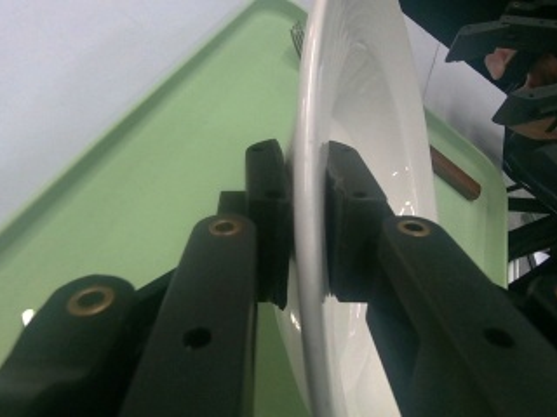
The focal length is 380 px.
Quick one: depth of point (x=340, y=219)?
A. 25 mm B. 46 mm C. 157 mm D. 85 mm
D
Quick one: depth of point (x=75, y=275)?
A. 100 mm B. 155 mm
B
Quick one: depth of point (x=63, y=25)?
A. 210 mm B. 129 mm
A
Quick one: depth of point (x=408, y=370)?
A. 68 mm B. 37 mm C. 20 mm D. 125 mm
A
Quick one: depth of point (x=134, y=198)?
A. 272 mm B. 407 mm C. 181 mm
C
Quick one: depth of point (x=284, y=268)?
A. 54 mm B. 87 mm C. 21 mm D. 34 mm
B
